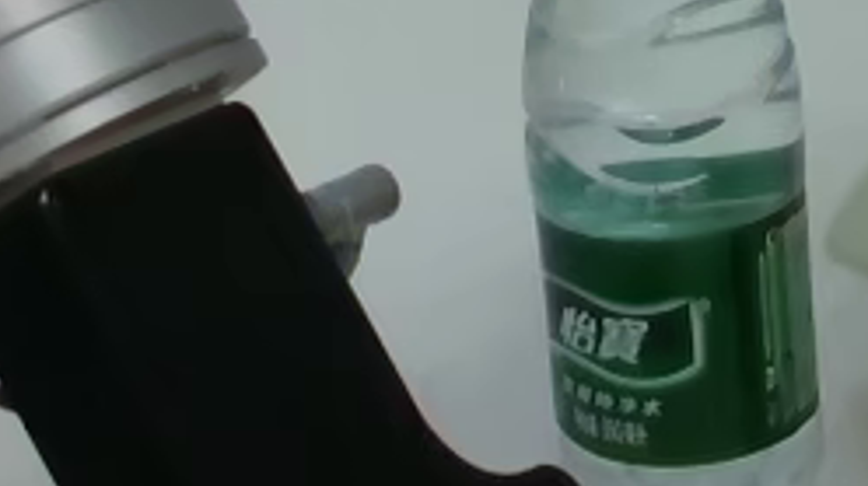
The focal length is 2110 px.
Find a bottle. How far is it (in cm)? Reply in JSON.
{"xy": [659, 57], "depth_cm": 42.9}
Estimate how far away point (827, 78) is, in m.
0.760
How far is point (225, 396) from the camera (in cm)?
27.0
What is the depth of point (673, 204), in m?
0.436
